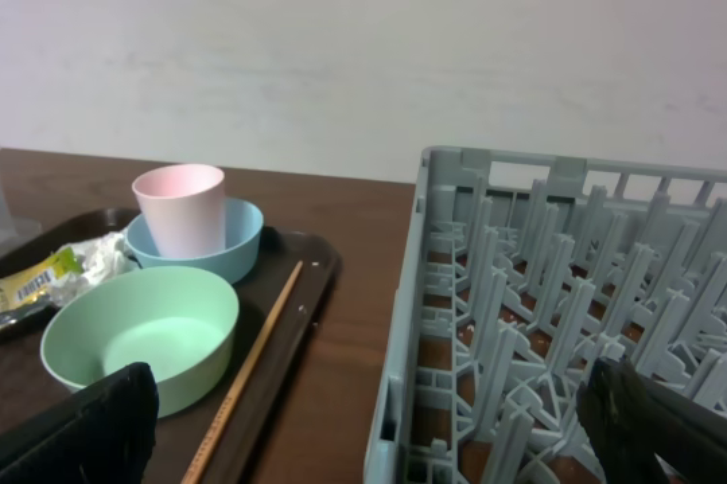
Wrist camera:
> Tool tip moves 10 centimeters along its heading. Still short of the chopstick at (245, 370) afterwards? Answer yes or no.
Yes
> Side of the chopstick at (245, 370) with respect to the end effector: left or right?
left
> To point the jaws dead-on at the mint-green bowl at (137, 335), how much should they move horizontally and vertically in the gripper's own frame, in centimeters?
17.0 left, then 13.0 down
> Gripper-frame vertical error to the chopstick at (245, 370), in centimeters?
13.8 down
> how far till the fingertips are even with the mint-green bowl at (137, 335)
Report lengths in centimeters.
19.4
